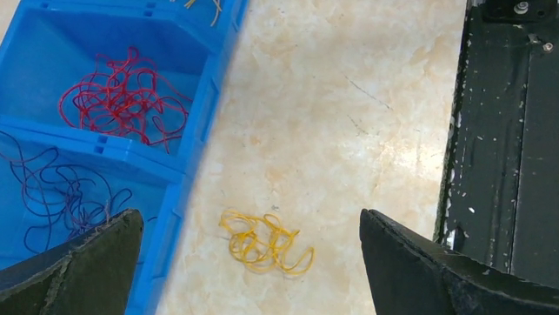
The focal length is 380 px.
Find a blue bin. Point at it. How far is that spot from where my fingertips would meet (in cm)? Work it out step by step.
Where the fingertips would meet: at (249, 219), depth: about 14.9 cm
Blue bin: at (60, 35), depth: about 47.1 cm
Forward = object depth - fingertip depth = 47.1 - 14.9 = 32.2 cm
Right of the fingertips: about -23.9 cm
Down from the fingertips: about -19.0 cm
Total distance = sqrt(forward^2 + right^2 + down^2) = sqrt(32.2^2 + (-23.9)^2 + (-19.0)^2) = 44.4 cm
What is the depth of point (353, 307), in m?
0.378
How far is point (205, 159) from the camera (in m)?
0.455
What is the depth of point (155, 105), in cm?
48.4
